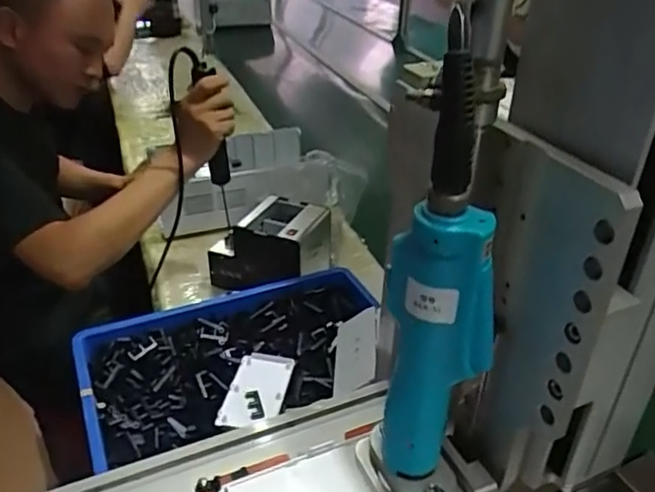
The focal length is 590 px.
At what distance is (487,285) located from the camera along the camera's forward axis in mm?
263

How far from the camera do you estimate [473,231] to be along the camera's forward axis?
9.83 inches

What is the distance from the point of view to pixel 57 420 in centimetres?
143.9

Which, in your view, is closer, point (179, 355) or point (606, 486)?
point (606, 486)

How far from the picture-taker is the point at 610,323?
26.3 cm

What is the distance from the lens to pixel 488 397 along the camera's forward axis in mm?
332

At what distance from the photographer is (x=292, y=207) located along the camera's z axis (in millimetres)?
1089

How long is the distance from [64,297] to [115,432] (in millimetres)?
540

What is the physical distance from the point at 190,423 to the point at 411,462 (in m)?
0.505

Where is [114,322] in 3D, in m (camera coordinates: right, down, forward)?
(-0.309, 0.110, 0.867)

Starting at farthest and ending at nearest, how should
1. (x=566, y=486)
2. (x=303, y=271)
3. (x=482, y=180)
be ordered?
(x=303, y=271) → (x=566, y=486) → (x=482, y=180)

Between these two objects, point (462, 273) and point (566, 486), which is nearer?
point (462, 273)

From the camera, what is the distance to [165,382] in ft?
2.659

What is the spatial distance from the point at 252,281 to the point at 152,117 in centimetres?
107.9

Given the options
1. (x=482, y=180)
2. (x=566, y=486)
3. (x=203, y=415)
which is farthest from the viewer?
(x=203, y=415)

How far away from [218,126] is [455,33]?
2.460 feet

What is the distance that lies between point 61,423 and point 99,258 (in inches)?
28.30

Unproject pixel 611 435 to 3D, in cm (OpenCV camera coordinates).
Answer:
(15.9, 10.6, 33.0)

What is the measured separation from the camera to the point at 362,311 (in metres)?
0.885

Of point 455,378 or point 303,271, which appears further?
point 303,271

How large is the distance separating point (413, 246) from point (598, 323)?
0.088 metres

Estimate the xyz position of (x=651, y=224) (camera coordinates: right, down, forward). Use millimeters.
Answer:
(140, -9, 253)

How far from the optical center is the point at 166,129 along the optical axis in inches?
73.42
